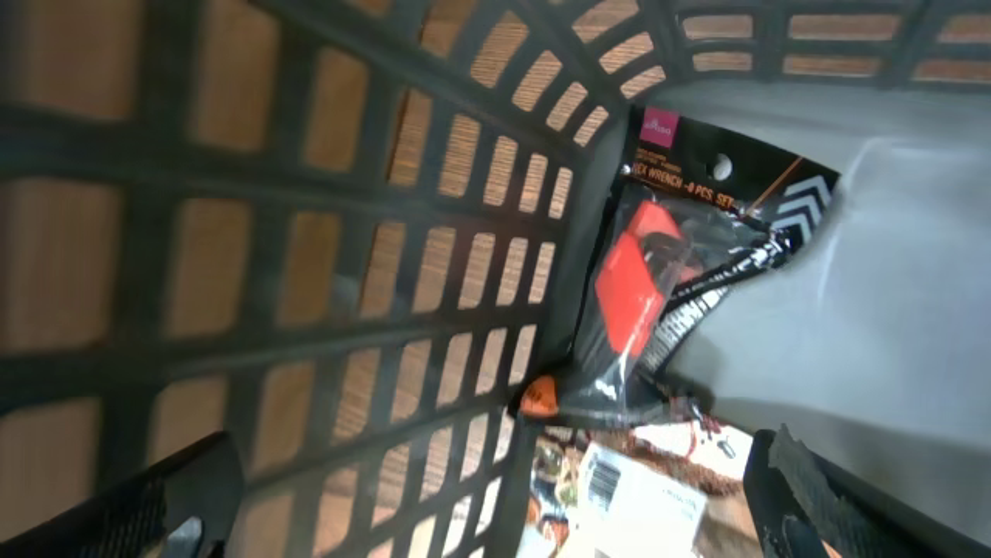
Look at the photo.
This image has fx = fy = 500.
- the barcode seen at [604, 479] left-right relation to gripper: right
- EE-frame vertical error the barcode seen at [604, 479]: down by 3.7 inches
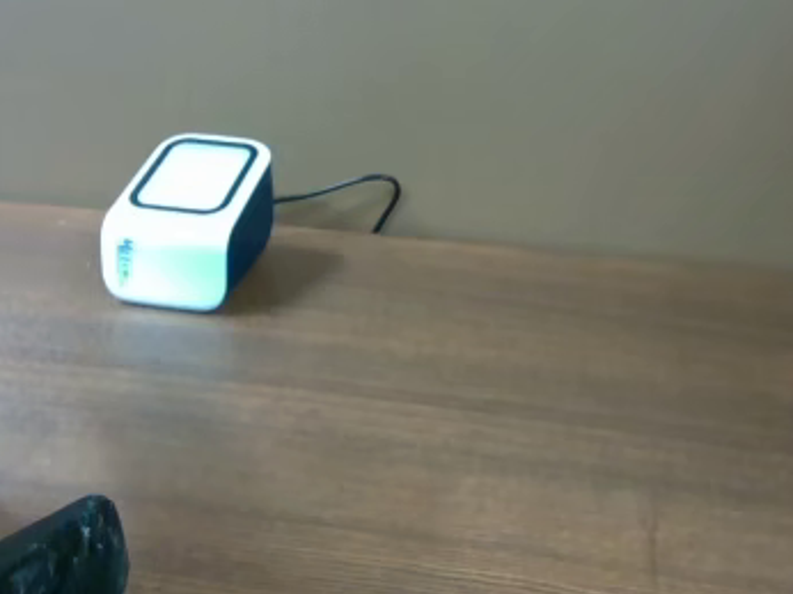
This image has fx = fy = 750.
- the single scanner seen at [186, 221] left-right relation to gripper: left
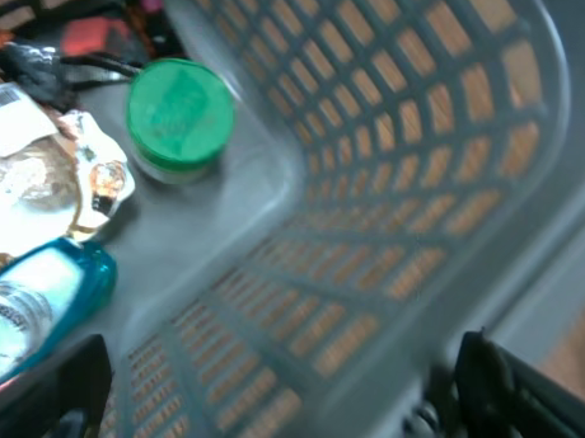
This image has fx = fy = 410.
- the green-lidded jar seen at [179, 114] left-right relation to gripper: left
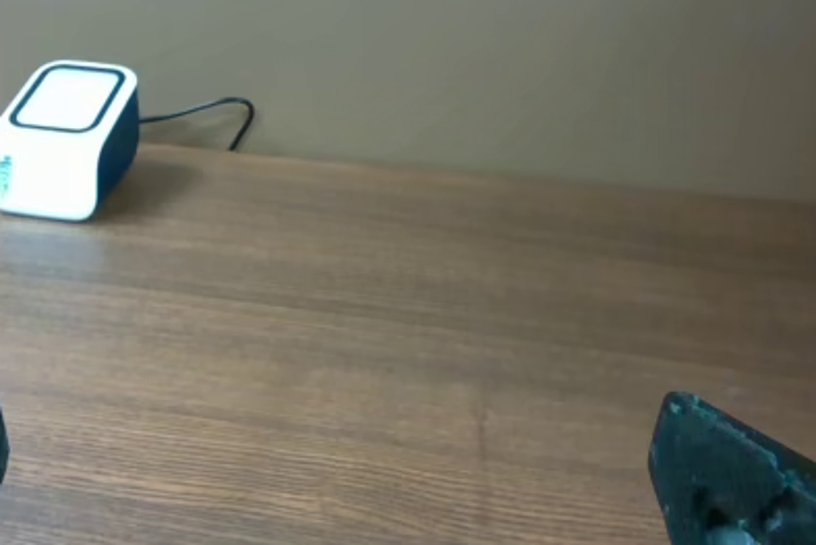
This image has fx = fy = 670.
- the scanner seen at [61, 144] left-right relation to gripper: left
